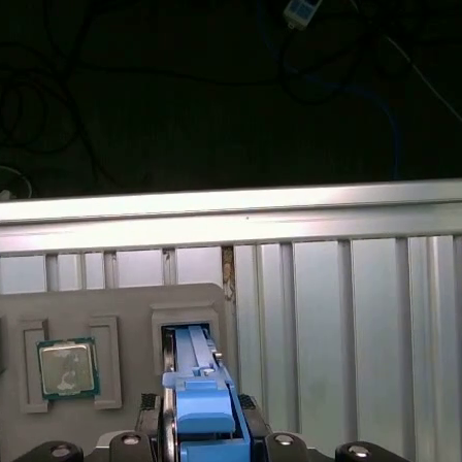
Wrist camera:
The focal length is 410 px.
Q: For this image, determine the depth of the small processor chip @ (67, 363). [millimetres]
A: Roughly 257 millimetres from the viewpoint.
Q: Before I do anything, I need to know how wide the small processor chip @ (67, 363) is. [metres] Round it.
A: 0.03 metres, roughly.
